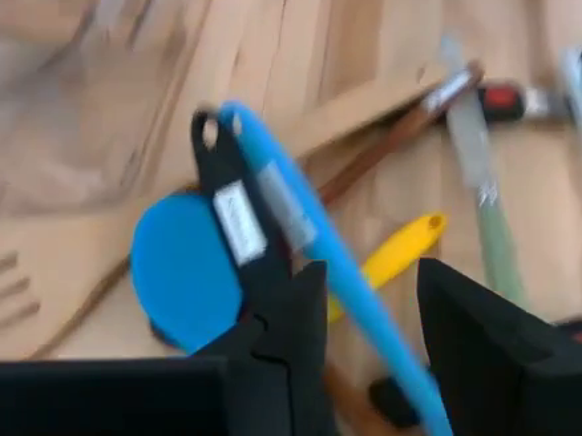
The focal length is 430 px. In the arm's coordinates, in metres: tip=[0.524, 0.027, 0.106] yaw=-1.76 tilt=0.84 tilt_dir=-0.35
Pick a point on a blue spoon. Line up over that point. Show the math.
Blue spoon: pixel (190, 257)
Going straight down, the gripper lands at: (320, 346)
Gap right in the picture ≈ -0.060 m
Gap up in the picture ≈ 0.030 m
Picture right, in the arm's axes = (cos(yaw), sin(yaw)) = (cos(-1.76), sin(-1.76)) = (-0.188, -0.982)
Picture up, in the arm's axes = (-sin(yaw), cos(yaw)) = (0.982, -0.188)
Move = gap right × picture right + gap up × picture up = -0.060 × (-0.188, -0.982) + 0.030 × (0.982, -0.188) = (0.041, 0.053) m
New position = tip + move = (0.524, 0.027) + (0.041, 0.053) = (0.565, 0.080) m
Distance to move = √(0.041² + 0.053²) = 0.067 m
Lined up before the move (within 0.02 m)? 0.067 ≥ 0.02, so no
